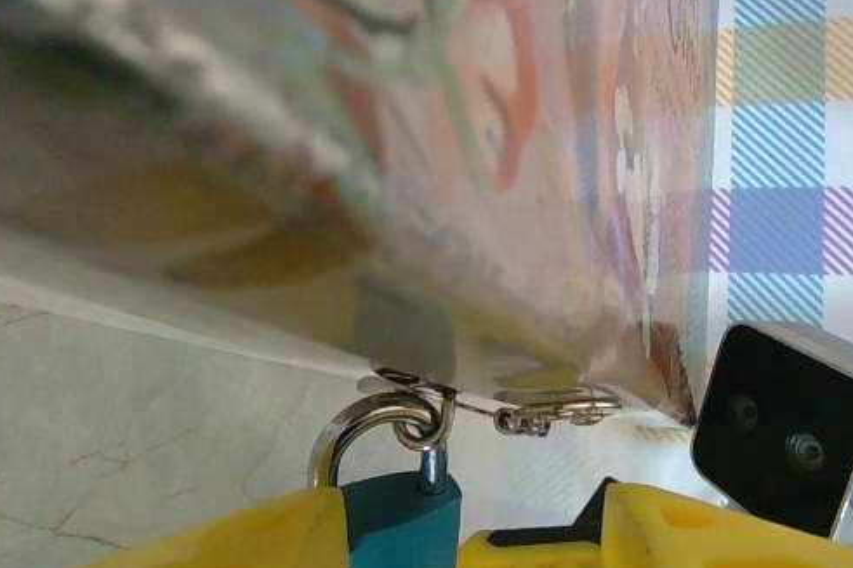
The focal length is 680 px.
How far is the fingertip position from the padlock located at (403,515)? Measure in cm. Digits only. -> 1.1
